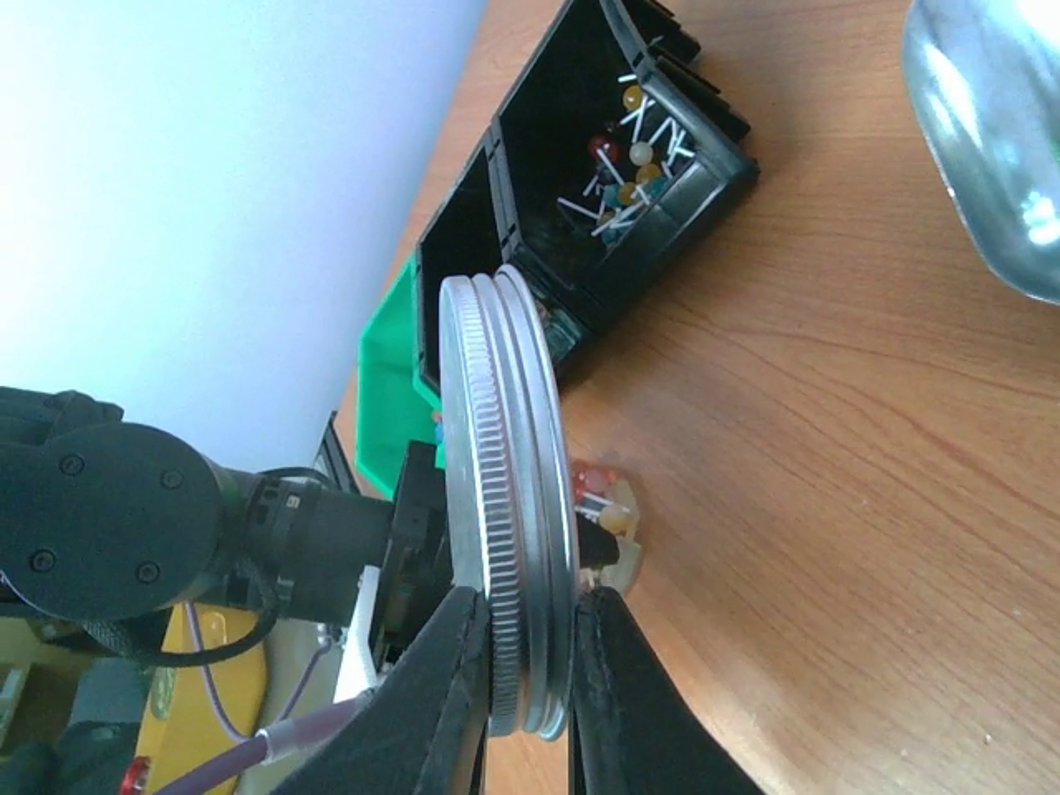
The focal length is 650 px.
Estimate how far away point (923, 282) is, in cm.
24.1
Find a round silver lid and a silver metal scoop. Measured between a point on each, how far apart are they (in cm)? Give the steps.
Round silver lid: pixel (514, 537), depth ≈ 8.5 cm
Silver metal scoop: pixel (981, 58), depth ≈ 17.6 cm
Offset in the image plane ≈ 16.8 cm
Depth offset = 17.6 - 8.5 = 9.1 cm
Total distance = √(offset in the image plane² + depth offset²) = √(16.8² + 9.1²) = 19.1 cm
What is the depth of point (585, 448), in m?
0.398
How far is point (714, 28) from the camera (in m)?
0.389
